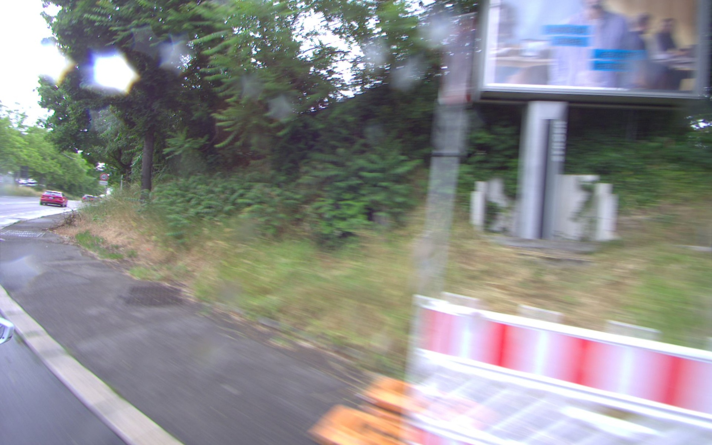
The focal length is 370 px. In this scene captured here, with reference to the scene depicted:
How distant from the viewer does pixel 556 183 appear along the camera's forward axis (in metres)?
6.59

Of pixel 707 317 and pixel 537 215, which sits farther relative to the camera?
pixel 537 215

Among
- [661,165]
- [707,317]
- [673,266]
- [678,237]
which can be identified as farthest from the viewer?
[661,165]

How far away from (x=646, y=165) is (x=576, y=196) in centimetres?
133

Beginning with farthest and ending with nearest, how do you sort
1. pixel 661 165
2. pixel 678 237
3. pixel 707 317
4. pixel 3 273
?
pixel 661 165, pixel 3 273, pixel 678 237, pixel 707 317

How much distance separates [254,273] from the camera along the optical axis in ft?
17.6

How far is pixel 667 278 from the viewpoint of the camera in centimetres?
474

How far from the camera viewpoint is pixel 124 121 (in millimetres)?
13286

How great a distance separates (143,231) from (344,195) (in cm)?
531

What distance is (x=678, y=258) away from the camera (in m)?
5.03

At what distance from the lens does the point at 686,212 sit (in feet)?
20.6

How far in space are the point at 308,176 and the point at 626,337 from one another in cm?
683

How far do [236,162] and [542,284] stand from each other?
32.5ft

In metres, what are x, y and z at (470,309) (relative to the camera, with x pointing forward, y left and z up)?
(4.58, -1.41, -0.93)

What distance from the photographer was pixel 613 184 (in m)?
7.04

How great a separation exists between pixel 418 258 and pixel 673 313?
9.64ft

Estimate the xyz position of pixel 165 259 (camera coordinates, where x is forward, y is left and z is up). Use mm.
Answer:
(7858, 4126, -550)

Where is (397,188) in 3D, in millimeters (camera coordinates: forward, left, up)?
(7704, -845, 894)

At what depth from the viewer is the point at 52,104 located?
20594 millimetres

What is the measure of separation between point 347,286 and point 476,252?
2727 millimetres

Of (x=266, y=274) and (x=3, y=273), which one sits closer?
(x=266, y=274)

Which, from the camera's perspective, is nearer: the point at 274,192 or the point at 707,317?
the point at 707,317

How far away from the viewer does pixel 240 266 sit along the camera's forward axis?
213 inches
